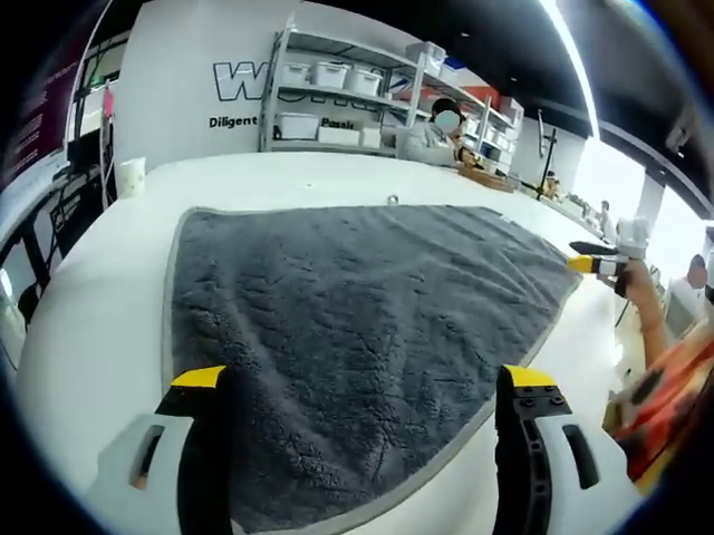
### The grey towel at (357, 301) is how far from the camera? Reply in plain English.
0.6 ft, roughly.

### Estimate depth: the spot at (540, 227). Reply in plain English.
2.0 ft, roughly.

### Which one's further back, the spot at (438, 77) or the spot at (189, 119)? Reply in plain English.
The more distant is the spot at (438, 77).

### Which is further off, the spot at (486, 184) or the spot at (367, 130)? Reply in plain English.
That's the spot at (367, 130).

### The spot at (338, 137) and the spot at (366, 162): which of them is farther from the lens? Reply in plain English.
The more distant is the spot at (338, 137).

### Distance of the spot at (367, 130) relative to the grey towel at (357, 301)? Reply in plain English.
I'd say 8.7 ft.

